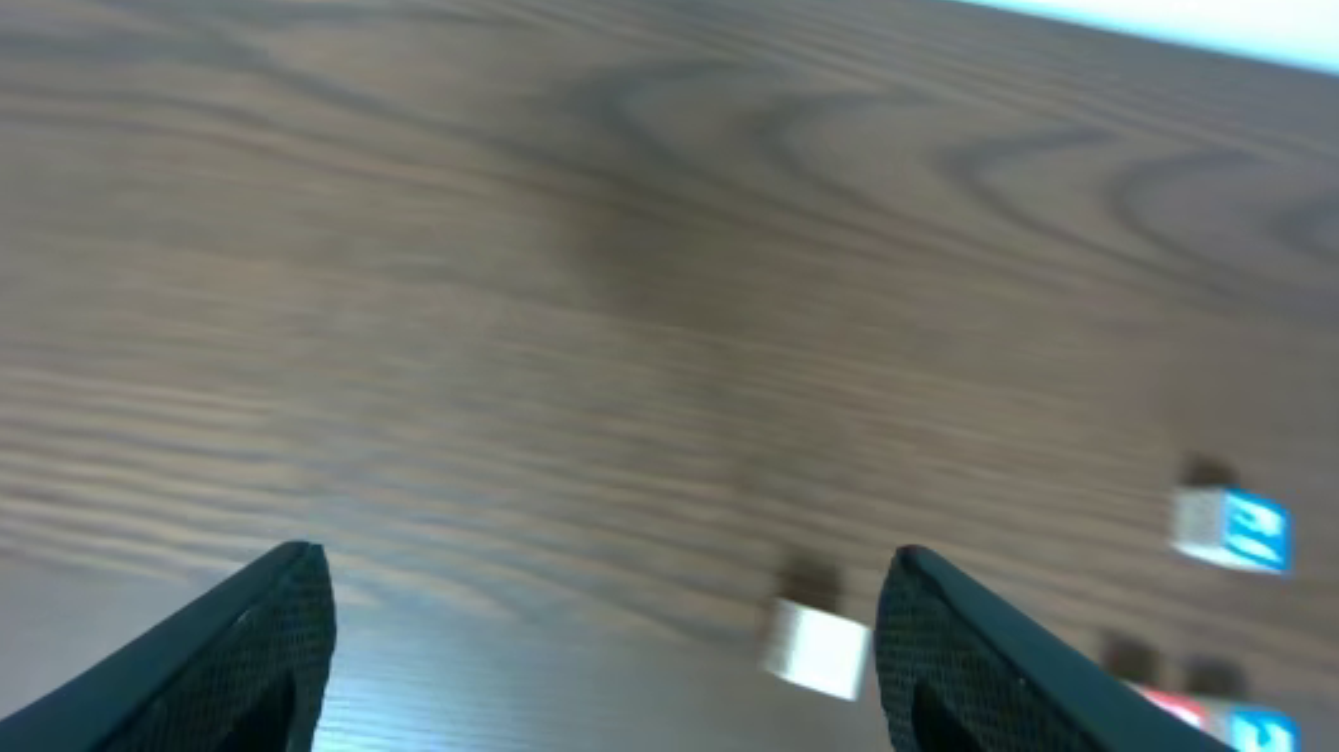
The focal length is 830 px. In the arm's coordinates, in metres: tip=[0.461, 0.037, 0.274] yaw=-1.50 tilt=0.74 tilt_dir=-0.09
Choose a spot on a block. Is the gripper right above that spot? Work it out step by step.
Block: pixel (1231, 525)
Where the gripper would land: (500, 539)
Gap right in the image ≈ 0.336 m
Gap up in the image ≈ 0.007 m
Image right, in the arm's axes = (cos(yaw), sin(yaw)) = (cos(-1.50), sin(-1.50)) = (0.071, -0.997)
Image up, in the arm's axes = (-sin(yaw), cos(yaw)) = (0.997, 0.071)
Move = gap right * image right + gap up * image up = 0.336 * (0.071, -0.997) + 0.007 * (0.997, 0.071) = (0.031, -0.334) m
Goal = tip + move = (0.461, 0.037) + (0.031, -0.334) = (0.492, -0.297) m
Length of the move = sqrt(0.031^2 + (-0.334)^2) = 0.335 m
Lined up (within 0.02 m)? 0.335 >= 0.02, so no
